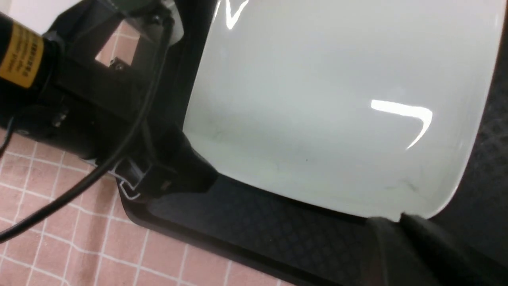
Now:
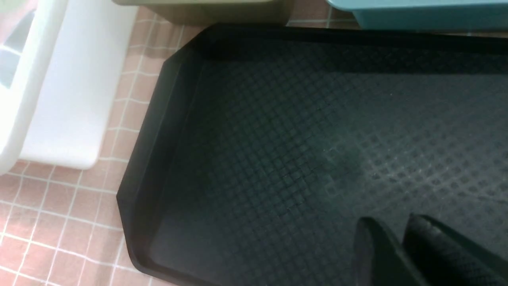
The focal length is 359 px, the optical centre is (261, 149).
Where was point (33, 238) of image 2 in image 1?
[27, 187]
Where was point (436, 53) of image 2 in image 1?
out of view
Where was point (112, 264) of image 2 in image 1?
[106, 215]
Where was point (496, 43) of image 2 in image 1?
out of view
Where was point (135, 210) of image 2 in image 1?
hidden
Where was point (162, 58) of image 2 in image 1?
out of view
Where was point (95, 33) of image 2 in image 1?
out of view
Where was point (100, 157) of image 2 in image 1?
hidden
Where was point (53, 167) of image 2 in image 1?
hidden
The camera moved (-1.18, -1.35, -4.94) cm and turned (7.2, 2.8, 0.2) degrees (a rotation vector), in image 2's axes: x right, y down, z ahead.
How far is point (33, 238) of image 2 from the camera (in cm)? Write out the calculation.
In image 1: (27, 187)
Lens distortion: small
Without the rotation = (27, 187) rotated by (-7.2, -2.8, -0.2) degrees = (-4, 237)
Disparity in x = -4 - 33 = -37 px
Pixels from centre = -4 - 261 = -265 px
Depth = (focal length · move right - pixels from centre · move ahead) / disparity = (359 · (-1.18) - (-265) · (-4.94)) / (-37) = (-423.62 - 1309.1) / (-37) = -1732.72 / (-37) = 46.8 cm
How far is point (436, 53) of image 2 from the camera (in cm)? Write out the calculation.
In image 1: out of view, so can't triangulate
Depth ≈ 37.4 cm
